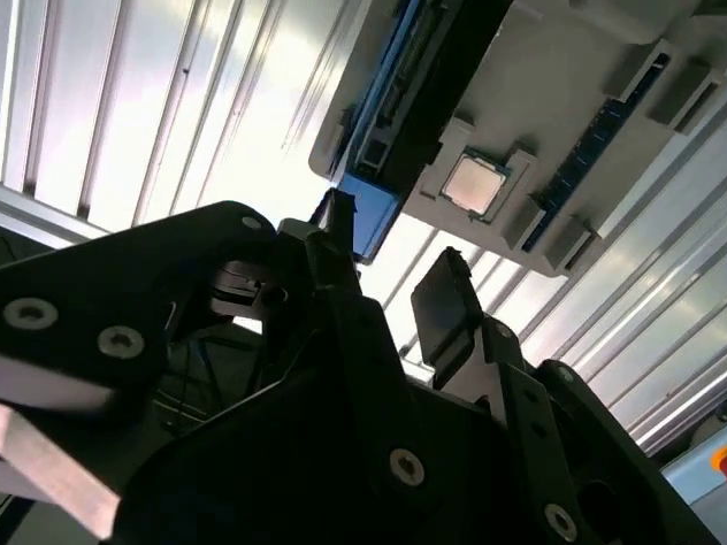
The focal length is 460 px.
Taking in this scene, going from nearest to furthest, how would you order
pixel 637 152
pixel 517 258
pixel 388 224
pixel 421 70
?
pixel 421 70 → pixel 388 224 → pixel 637 152 → pixel 517 258

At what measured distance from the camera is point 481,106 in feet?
0.936

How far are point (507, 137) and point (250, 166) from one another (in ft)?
0.575

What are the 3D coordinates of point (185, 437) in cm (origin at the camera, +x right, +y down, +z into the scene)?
(-2.4, 2.3, 6.2)

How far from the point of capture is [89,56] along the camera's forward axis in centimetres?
28.7

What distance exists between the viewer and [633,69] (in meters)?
0.259

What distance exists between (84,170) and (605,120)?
35.3 cm

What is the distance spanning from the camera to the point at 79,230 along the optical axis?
0.348 m

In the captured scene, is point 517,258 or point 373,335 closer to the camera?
point 373,335

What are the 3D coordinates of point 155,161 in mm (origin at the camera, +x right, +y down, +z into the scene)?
(-147, -79, 321)

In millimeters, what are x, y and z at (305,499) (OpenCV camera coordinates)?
(-8, 31, 61)

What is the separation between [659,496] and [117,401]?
9.5cm

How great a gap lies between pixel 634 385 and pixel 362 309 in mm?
415

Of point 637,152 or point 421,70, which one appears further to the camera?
point 637,152

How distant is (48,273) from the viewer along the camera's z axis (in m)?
0.071

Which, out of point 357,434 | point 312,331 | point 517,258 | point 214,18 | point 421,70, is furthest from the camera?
point 517,258

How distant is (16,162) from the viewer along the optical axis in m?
0.324

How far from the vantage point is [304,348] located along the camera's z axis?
0.304ft

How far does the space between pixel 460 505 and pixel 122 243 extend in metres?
0.074

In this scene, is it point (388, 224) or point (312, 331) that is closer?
point (312, 331)

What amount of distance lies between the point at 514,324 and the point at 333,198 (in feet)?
0.935

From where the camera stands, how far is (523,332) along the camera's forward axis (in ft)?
1.268

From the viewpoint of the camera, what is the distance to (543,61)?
272 millimetres
